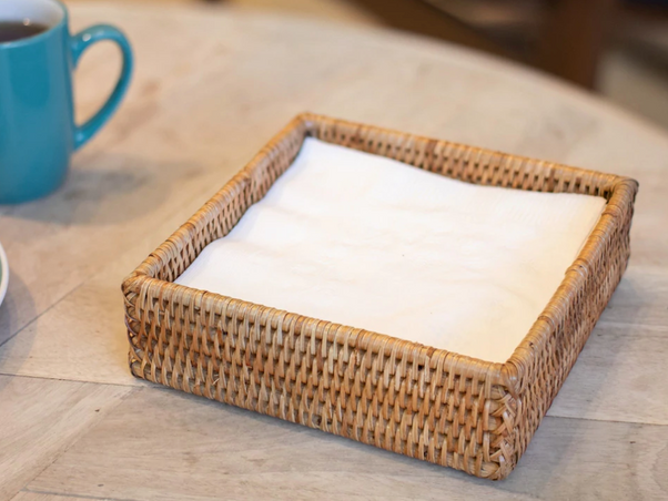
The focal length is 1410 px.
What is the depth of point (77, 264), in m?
0.71
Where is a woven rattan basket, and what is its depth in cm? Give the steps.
Position in the image: (358, 358)
Endpoints: (128, 327), (598, 314)
Apparent size = √((598 − 128)² + (327 − 314)²) = 470 px
True size ≈ 20.1 cm
Depth = focal length × true size / apparent size = 1410 × 20.1 / 470 = 60.3 cm
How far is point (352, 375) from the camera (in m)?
0.59
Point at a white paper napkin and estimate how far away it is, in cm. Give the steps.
Position in the image: (400, 251)
Endpoints: (210, 244), (573, 261)
Apparent size = √((573 − 210)² + (261 − 244)²) = 363 px
True size ≈ 16.8 cm
Depth = focal length × true size / apparent size = 1410 × 16.8 / 363 = 65.3 cm
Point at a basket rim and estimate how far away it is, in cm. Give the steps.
Position in the image: (388, 343)
Endpoints: (127, 276), (584, 272)
Apparent size = √((584 − 127)² + (276 − 272)²) = 457 px
True size ≈ 19.3 cm
Depth = focal length × true size / apparent size = 1410 × 19.3 / 457 = 59.5 cm
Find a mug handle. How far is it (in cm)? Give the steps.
Position in the image: (121, 82)
Endpoints: (89, 140), (105, 24)
Apparent size = √((105 − 89)² + (140 − 24)²) = 117 px
True size ≈ 6.5 cm
Depth = focal length × true size / apparent size = 1410 × 6.5 / 117 = 78.3 cm
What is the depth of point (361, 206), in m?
0.69
